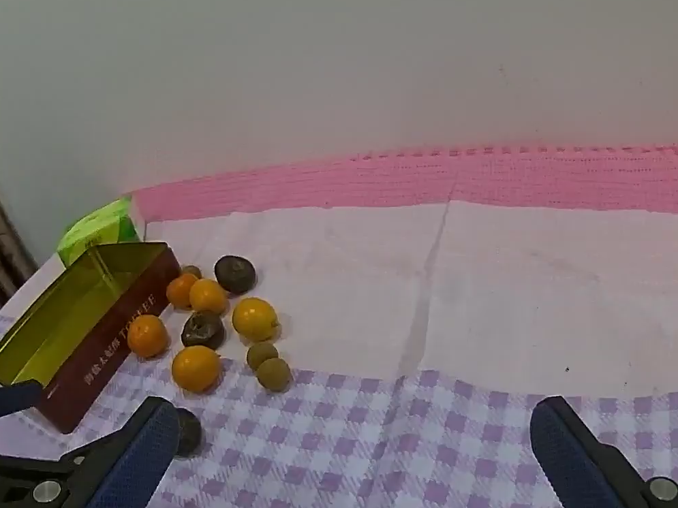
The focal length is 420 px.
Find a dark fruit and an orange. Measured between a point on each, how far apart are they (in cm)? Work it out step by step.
Dark fruit: pixel (234, 272), depth ≈ 42.3 cm
Orange: pixel (195, 368), depth ≈ 33.1 cm
Offset in the image plane ≈ 8.2 cm
Depth offset = 42.3 − 33.1 = 9.2 cm
Straight-line distance = √(offset in the image plane² + depth offset²) = √(8.2² + 9.2²) = 12.3 cm
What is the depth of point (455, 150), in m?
0.56
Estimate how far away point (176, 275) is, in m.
0.46
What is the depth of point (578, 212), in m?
0.42
